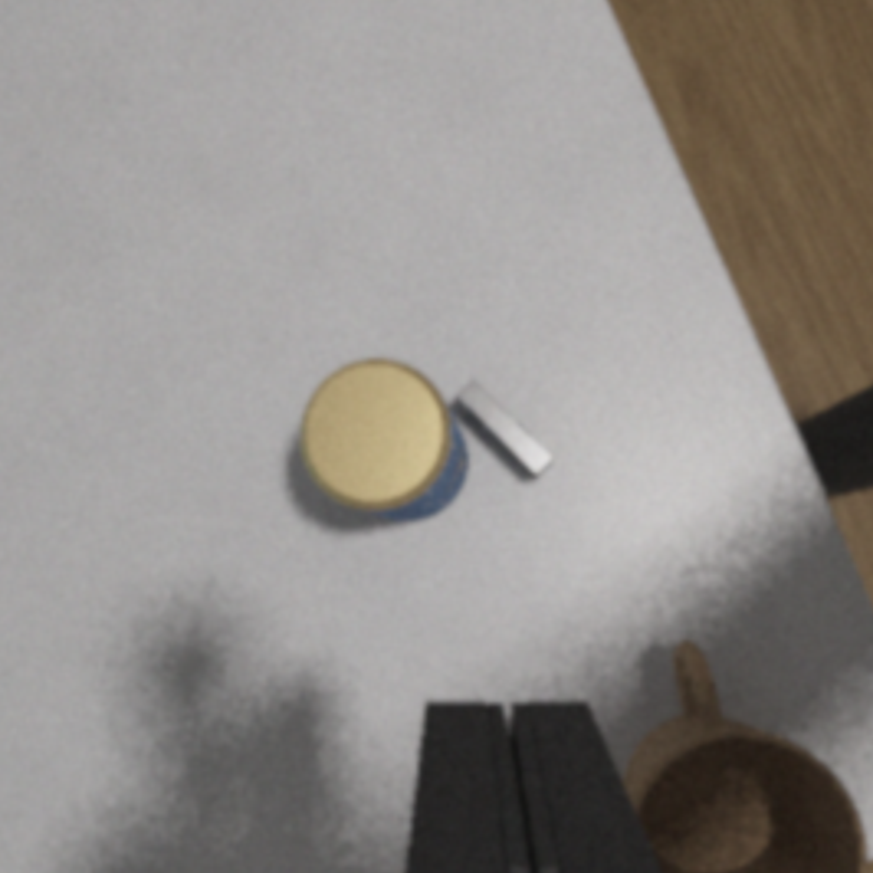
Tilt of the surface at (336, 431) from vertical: 90 deg
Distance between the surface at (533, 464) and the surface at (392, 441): 105 millimeters
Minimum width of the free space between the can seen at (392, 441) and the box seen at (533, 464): 8 millimeters
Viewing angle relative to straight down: 9 deg
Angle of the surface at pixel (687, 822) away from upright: 90 deg
